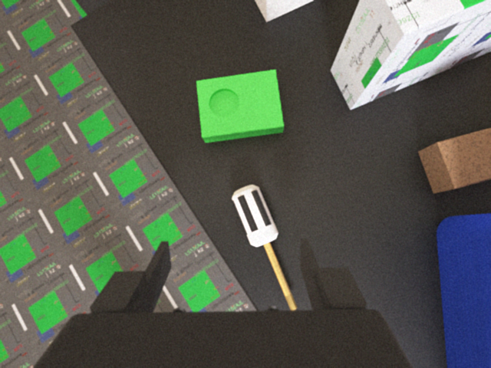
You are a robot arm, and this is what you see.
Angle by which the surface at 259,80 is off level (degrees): 0
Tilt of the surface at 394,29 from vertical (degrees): 0
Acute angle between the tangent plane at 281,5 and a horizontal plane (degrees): 90
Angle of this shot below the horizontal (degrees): 81
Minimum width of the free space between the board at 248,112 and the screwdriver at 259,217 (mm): 39
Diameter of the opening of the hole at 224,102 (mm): 23
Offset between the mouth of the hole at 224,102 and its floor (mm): 4
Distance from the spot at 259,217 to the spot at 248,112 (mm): 78
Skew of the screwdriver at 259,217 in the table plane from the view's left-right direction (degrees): 67
